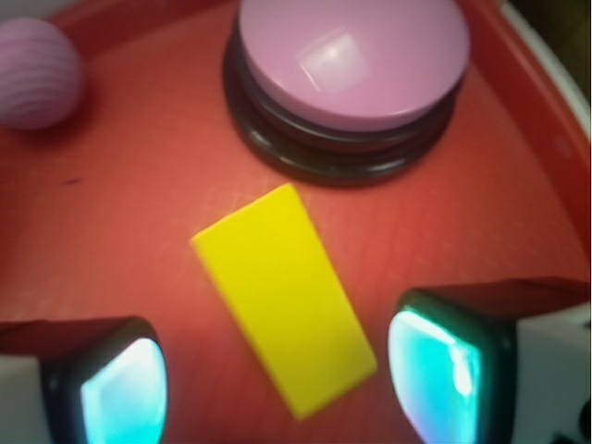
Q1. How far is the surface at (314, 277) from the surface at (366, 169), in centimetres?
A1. 4.0 centimetres

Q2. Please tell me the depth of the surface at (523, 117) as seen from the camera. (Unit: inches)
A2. 4.6 inches

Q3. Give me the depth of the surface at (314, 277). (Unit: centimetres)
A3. 8.7 centimetres

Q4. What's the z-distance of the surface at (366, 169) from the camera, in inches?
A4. 3.9 inches

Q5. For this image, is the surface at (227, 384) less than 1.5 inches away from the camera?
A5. Nope

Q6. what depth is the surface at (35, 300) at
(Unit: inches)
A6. 4.0 inches

